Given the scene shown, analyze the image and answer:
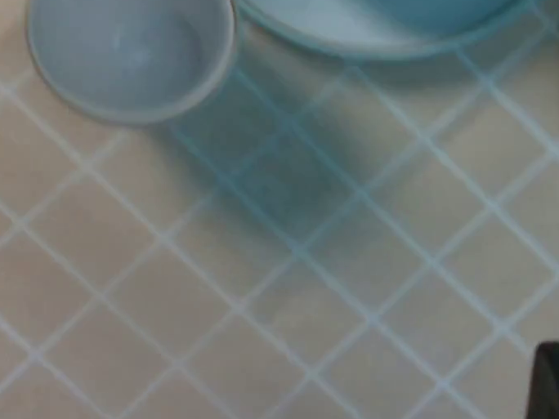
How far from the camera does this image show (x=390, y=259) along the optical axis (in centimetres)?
33.9

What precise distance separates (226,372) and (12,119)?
14.7cm

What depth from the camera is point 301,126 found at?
0.34m

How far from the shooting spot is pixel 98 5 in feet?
0.94

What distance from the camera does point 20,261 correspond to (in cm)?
33.9

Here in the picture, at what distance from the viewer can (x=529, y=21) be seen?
13.07 inches

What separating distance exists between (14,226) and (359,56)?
170 mm

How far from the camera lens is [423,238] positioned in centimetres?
33.8

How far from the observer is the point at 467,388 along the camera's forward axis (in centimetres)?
34.3

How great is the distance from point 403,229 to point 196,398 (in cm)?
12.2

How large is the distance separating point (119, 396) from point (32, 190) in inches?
3.94

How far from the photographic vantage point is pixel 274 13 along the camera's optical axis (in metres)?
0.32

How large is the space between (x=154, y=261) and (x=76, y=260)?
3.4cm

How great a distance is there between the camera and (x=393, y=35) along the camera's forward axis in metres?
0.32

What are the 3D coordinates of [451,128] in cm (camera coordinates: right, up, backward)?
(7.9, 3.7, -33.5)

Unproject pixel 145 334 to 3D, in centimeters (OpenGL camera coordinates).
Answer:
(-6.0, -5.6, -34.1)

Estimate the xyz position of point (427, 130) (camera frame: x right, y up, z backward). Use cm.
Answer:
(6.7, 3.6, -33.5)

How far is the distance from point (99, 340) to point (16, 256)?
5.2 centimetres
